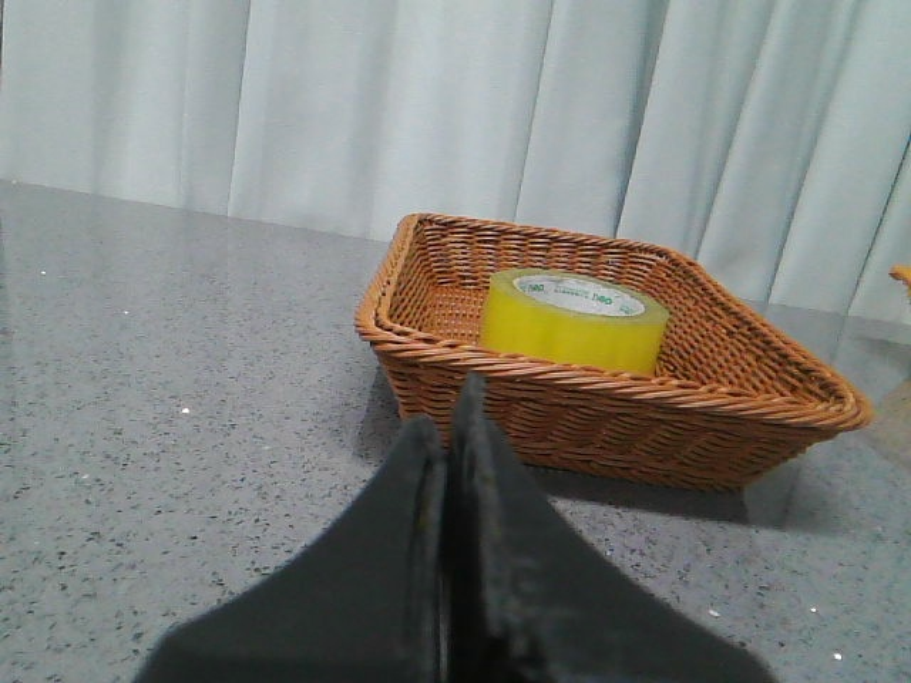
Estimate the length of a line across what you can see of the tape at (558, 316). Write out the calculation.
True span ~ 10.5 cm
Edges: (486, 303), (662, 335)
Apparent span = sqrt((662 - 486)**2 + (335 - 303)**2) = 179 px
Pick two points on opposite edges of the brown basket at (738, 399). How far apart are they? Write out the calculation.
True span ~ 23.8 cm
Edges: (356, 315), (866, 399)
Apparent span = sqrt((866 - 356)**2 + (399 - 315)**2) = 517 px
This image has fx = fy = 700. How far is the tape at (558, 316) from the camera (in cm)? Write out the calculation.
Distance = focal length * true span / apparent span = 700 * 10.5 / 179 = 41.1 cm
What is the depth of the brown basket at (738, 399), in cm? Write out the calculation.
Distance = focal length * true span / apparent span = 700 * 23.8 / 517 = 32.2 cm
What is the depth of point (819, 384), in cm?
34.8
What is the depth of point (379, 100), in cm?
73.8
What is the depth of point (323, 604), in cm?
6.4
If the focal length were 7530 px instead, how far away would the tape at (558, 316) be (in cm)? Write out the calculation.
Distance = focal length * true span / apparent span = 7530 * 10.5 / 179 = 441.7 cm
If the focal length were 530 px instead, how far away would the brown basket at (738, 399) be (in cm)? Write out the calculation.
Distance = focal length * true span / apparent span = 530 * 23.8 / 517 = 24.4 cm
